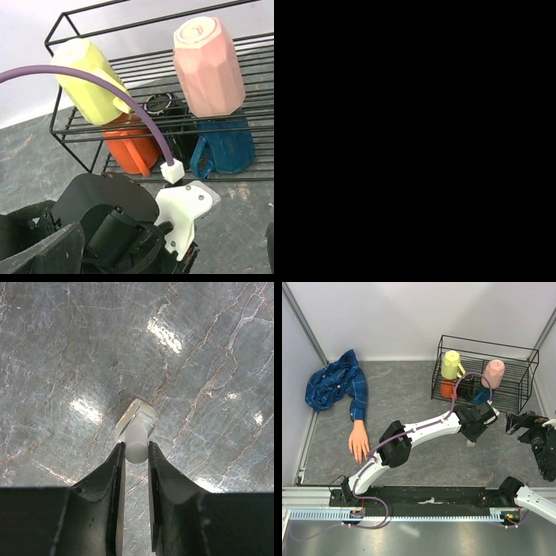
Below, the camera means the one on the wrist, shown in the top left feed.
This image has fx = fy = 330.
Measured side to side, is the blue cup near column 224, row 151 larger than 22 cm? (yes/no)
No.
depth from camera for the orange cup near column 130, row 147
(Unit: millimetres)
550 mm.
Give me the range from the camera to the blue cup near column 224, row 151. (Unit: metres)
0.511 m.
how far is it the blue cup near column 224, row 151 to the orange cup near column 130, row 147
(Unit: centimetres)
15.5 cm.
